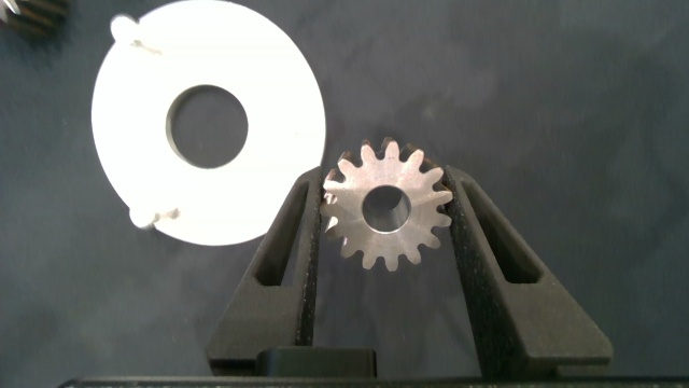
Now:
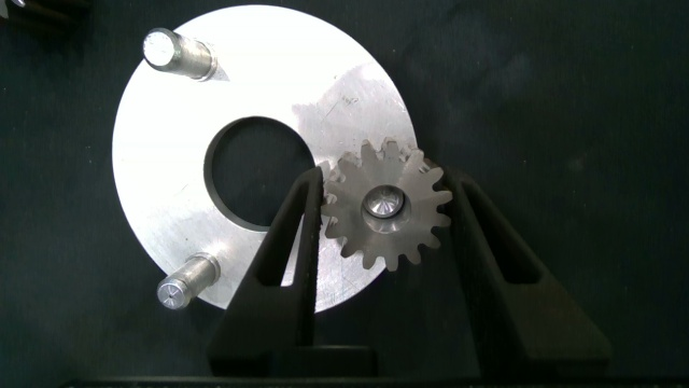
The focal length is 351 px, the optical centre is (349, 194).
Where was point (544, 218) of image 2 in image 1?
hidden
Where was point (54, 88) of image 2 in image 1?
[38, 77]
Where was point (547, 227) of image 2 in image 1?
hidden
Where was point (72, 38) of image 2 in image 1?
[53, 38]
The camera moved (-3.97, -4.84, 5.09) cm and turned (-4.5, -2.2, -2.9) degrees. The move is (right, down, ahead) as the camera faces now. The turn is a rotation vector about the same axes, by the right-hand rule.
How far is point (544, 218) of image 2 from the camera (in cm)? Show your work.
Match in image 1: hidden, so can't triangulate
Depth by eye ≈ 15.3 cm
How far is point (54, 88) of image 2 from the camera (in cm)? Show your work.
Match in image 1: (38, 77)
Lens distortion: small
With the camera's turn undone = (38, 77) rotated by (4.5, 2.2, 2.9) degrees = (59, 34)
Disparity in y = 34 - 88 = -54 px
Pixels from centre = 34 - 194 = -160 px
Depth = (focal length × move down - pixels from centre × move ahead) / disparity = (351 × (-4.84) - (-160) × 5.09) / (-54) = (-1698.84 - (-814.4)) / (-54) = -884.44 / (-54) = 16.4 cm
